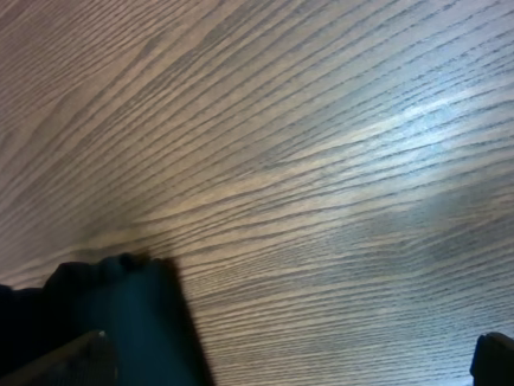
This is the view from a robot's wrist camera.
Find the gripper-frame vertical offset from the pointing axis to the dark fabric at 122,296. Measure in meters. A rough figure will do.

Down by 0.09 m.

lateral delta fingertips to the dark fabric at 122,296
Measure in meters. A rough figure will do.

Left by 0.12 m.

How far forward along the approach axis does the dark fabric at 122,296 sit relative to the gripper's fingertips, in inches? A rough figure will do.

About 6 in.

